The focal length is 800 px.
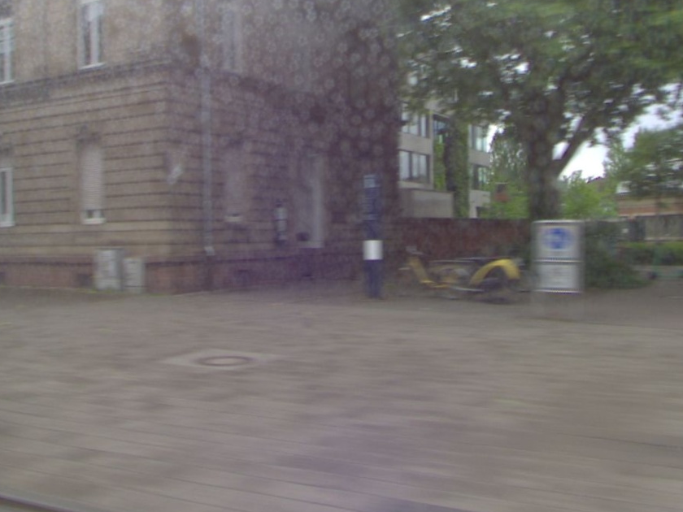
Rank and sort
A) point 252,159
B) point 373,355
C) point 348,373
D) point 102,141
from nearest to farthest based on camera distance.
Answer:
point 348,373 < point 373,355 < point 102,141 < point 252,159

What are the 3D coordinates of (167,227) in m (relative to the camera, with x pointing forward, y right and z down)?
(18.71, -4.14, -0.67)

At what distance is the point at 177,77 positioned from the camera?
18892 millimetres

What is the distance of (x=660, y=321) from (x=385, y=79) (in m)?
16.4

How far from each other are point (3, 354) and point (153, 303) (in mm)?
6552

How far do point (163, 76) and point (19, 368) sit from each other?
10.8 meters

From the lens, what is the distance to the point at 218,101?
66.5 feet

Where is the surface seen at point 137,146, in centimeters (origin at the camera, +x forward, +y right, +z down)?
(1915, -501, -257)

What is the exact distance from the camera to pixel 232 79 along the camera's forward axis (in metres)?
20.5

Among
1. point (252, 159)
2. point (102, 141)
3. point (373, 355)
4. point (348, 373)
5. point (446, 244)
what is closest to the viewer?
point (348, 373)

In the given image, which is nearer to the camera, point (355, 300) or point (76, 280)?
point (355, 300)

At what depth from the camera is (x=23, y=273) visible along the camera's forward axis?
21.2m

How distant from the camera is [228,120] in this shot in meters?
20.6

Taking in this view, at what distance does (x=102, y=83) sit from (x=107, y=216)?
10.6 ft

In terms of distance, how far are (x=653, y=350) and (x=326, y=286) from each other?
11395 mm

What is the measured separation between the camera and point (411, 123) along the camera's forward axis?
34944mm

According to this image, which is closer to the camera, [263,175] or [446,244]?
[263,175]

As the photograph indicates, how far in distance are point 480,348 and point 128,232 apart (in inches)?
434

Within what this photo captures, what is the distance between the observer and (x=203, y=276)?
1967cm

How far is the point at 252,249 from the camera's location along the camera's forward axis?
21.7m

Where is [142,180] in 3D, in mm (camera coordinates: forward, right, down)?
(19028, -4838, -1767)

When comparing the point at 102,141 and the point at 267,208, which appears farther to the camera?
the point at 267,208

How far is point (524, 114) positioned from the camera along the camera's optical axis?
28.3 meters
